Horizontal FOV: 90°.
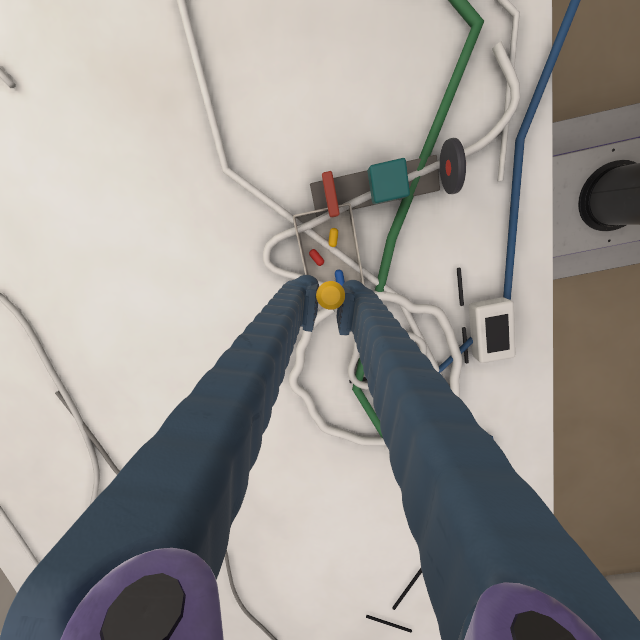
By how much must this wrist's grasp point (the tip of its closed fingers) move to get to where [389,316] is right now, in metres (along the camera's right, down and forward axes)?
(0.040, 0.013, -0.085)

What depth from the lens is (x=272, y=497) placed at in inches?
25.96

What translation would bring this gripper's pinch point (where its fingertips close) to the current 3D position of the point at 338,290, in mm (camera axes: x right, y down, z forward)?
(7, -8, -53)

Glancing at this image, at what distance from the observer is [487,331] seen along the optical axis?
1.671ft

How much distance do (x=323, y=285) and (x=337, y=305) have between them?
0.064 ft

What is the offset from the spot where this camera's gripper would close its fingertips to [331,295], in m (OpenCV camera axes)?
(0.001, -0.004, -0.053)

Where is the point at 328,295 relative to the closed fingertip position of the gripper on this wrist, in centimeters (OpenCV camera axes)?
(-0.1, -0.4, -5.3)

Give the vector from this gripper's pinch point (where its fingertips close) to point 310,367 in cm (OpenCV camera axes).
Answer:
(-2.5, 10.1, 27.1)

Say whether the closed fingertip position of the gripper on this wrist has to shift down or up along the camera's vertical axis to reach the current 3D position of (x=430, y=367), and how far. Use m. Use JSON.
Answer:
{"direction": "down", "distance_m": 0.036}

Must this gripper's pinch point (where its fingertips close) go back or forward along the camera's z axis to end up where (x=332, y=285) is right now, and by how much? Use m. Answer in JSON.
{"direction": "back", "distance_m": 0.053}

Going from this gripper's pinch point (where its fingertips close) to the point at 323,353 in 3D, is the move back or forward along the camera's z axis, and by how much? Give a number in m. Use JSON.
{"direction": "forward", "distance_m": 0.263}

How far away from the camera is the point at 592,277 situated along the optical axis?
1243 mm

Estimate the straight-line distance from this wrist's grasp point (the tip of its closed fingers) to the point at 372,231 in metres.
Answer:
0.25

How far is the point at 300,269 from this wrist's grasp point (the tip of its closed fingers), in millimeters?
235

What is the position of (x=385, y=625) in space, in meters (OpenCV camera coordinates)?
(0.157, 0.732, 0.760)

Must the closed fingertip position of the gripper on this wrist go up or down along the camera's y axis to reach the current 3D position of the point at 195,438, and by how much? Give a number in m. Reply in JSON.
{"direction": "down", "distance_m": 0.045}

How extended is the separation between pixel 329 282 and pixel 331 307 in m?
0.02

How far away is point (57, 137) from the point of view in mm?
477

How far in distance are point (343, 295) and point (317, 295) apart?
2.1cm

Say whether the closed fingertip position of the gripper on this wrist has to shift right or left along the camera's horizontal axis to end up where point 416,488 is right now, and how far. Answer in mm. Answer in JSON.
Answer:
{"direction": "right", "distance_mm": 20}
